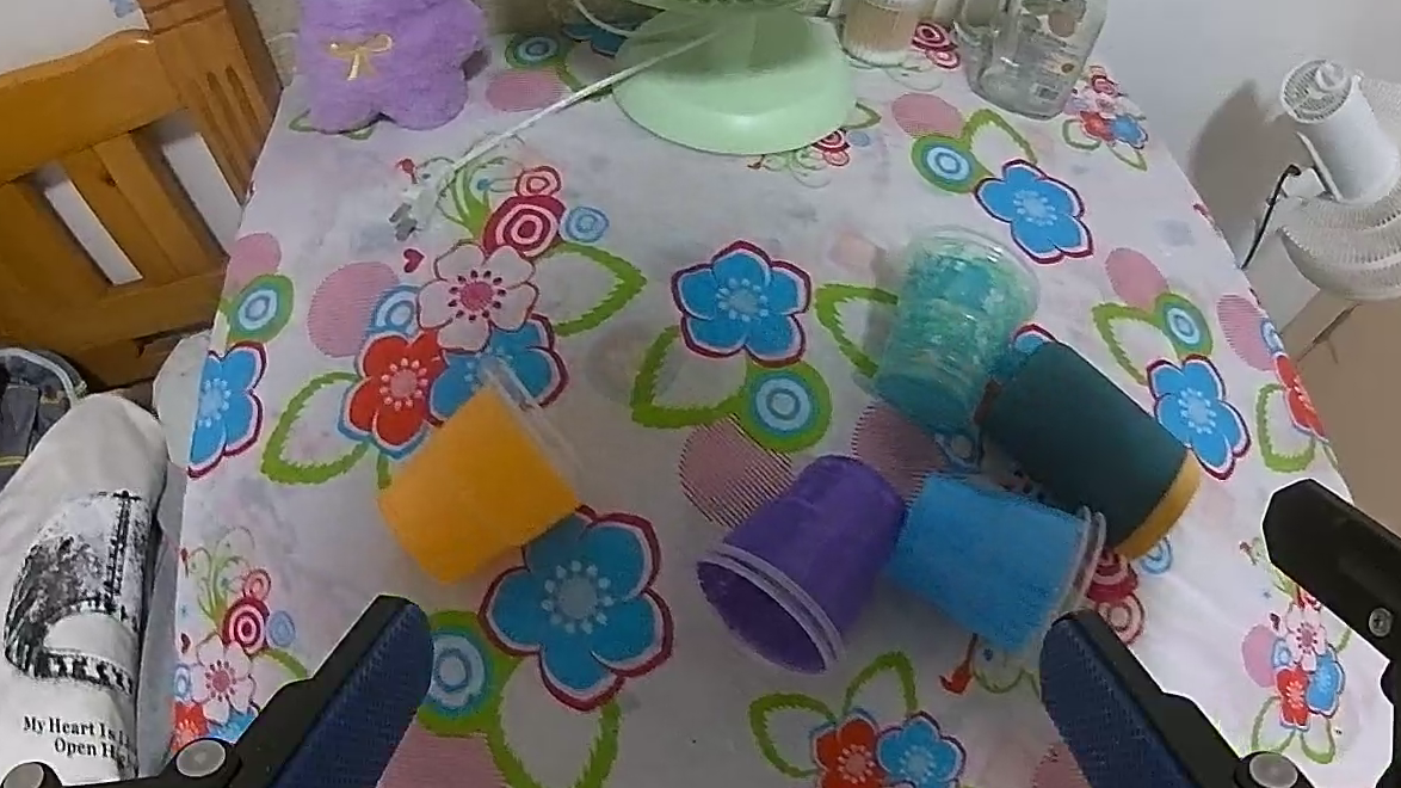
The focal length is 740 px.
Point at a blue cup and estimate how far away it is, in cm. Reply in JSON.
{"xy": [989, 558], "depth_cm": 27.8}
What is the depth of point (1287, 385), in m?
0.408
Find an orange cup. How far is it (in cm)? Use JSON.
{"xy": [475, 499], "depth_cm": 28.1}
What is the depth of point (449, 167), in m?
0.423
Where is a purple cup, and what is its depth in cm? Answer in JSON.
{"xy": [800, 564], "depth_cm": 26.2}
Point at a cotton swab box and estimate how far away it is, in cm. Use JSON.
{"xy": [886, 12], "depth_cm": 48.3}
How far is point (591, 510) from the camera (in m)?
0.337
